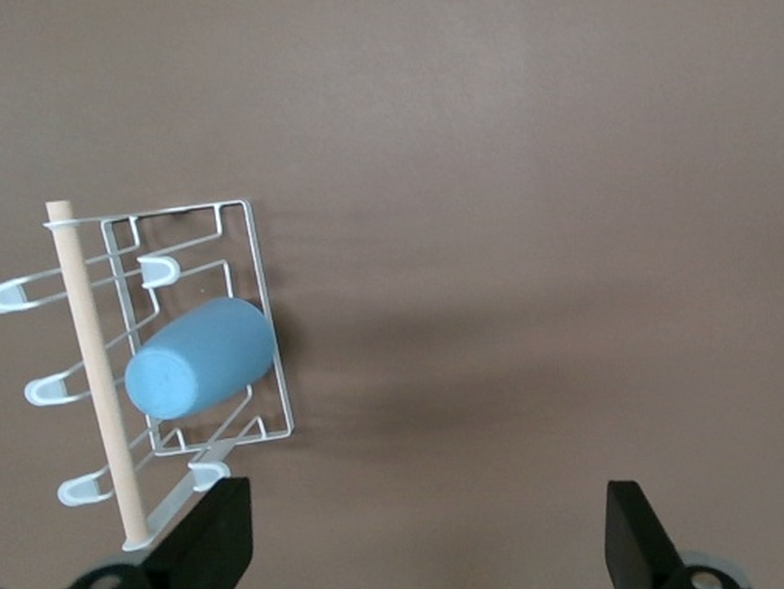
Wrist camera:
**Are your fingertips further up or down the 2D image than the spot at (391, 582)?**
up

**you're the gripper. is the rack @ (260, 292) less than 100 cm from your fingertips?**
yes

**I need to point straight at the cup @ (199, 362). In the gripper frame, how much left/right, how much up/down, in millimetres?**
left: 181 mm, down: 29 mm

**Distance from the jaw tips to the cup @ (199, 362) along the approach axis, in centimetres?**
roughly 25.5 cm

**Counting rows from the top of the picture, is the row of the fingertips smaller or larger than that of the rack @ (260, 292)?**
larger

